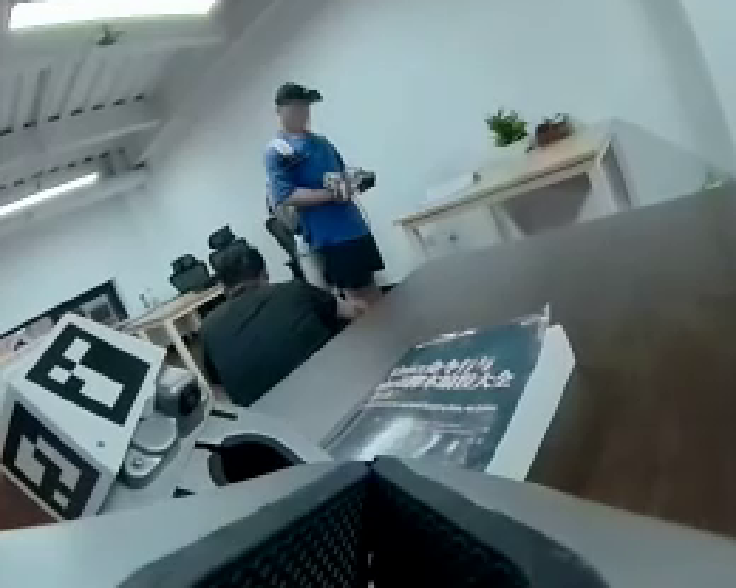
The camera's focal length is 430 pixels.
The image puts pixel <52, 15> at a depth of 150 centimeters.
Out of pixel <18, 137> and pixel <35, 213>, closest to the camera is pixel <18, 137>.
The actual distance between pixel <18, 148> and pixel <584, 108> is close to 475 centimeters.
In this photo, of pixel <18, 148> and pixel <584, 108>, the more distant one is pixel <18, 148>.
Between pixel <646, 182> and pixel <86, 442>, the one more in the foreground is pixel <86, 442>.
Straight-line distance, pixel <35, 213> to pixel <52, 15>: 348 centimeters.
